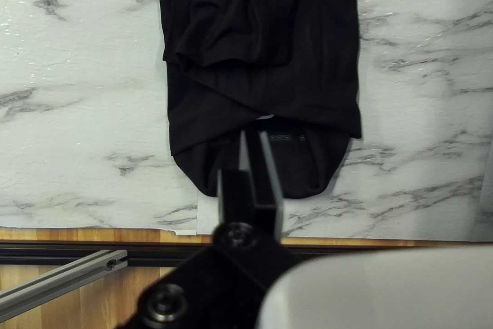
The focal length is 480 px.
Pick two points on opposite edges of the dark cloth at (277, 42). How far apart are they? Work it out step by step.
Actual size ≈ 18.7 cm
Edges: (164, 47), (358, 40)
Size in the image = sqrt((358 - 164)^2 + (47 - 40)^2) = 194 px
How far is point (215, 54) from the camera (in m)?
0.432
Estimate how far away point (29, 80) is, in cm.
47.8
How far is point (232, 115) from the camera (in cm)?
45.6
